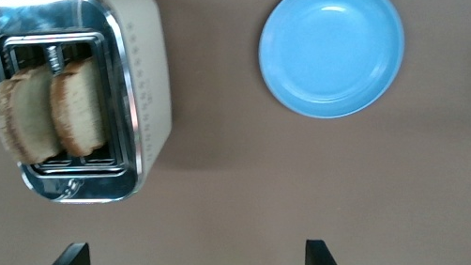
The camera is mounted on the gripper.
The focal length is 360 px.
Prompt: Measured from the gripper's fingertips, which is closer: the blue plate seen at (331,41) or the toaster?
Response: toaster

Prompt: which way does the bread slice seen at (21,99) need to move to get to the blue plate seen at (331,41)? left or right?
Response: right

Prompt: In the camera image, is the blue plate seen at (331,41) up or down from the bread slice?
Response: up

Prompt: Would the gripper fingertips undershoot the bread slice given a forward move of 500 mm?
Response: no

